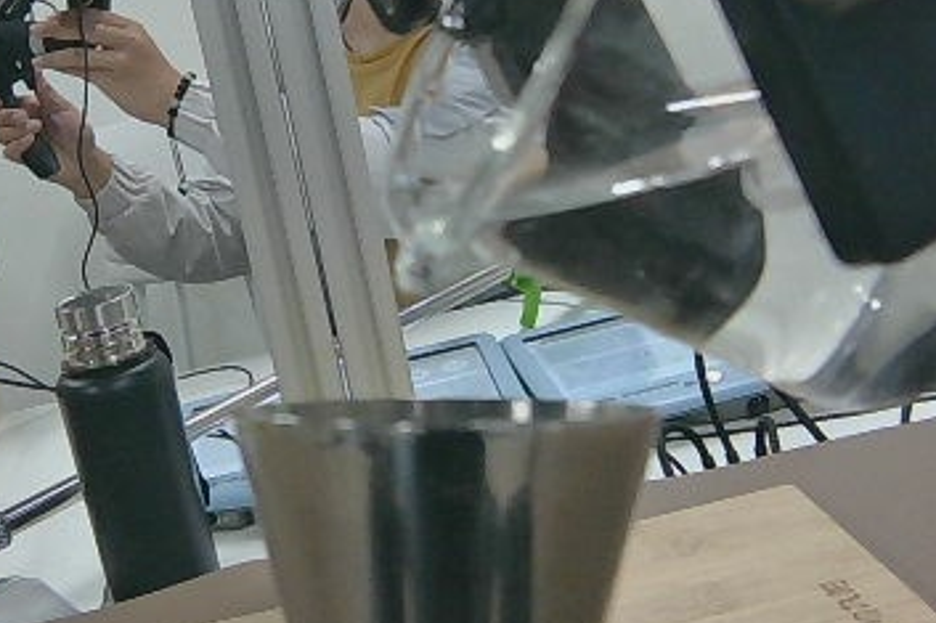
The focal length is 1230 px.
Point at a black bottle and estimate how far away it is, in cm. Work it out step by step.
Position in the image: (120, 404)
Opposite edges: (75, 453), (180, 425)
Span in pixels = sqrt((180 - 75)^2 + (453 - 425)^2) = 109 px
Real span ≈ 6.4 cm
Distance from the camera = focal length * real span / span in pixels = 1230 * 6.4 / 109 = 72.2 cm
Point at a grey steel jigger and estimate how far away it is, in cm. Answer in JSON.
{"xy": [444, 536], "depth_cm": 11.6}
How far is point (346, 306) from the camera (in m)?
0.570
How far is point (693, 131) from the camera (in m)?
0.141
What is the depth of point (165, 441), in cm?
74.4
